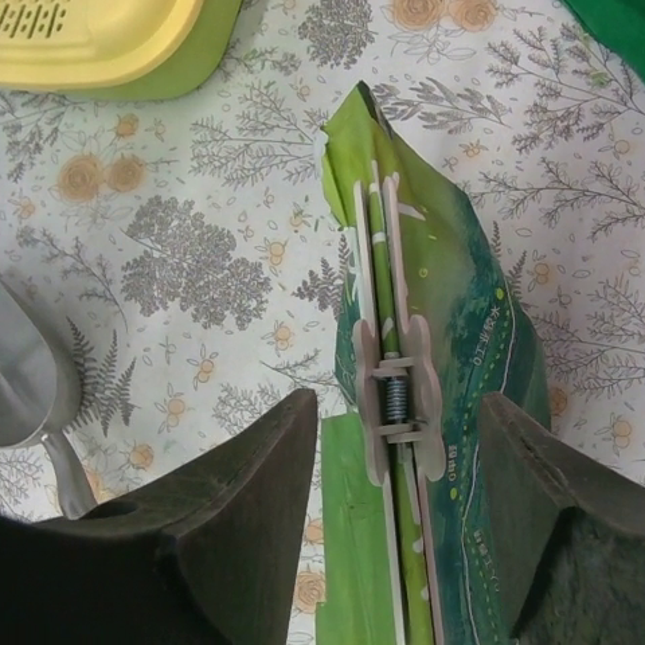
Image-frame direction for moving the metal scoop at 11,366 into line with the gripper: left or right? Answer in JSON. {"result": "right"}
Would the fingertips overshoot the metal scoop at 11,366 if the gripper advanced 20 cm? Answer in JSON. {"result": true}
